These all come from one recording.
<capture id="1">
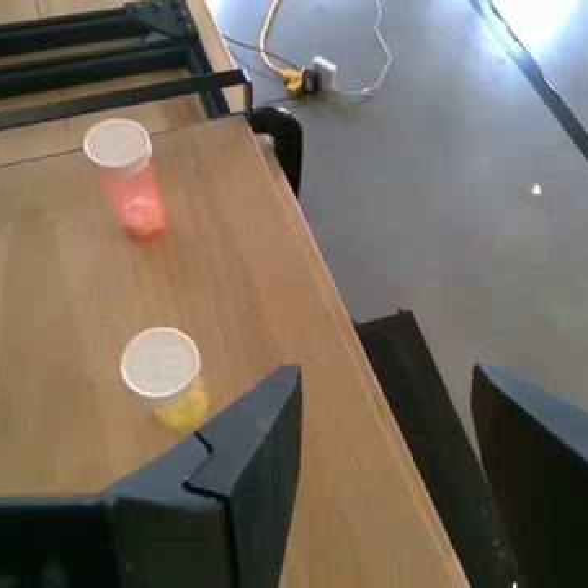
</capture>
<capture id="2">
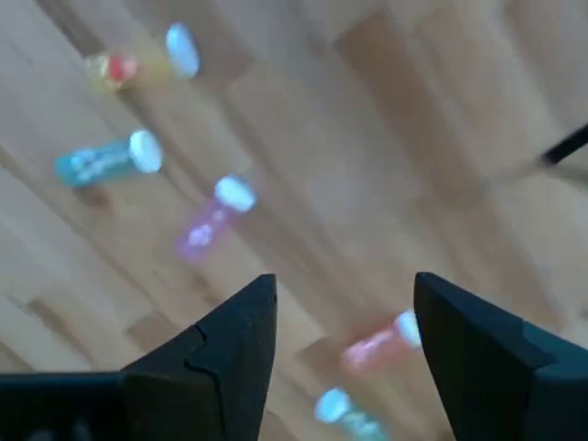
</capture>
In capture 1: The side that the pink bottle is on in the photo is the left.
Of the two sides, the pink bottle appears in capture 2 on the right.
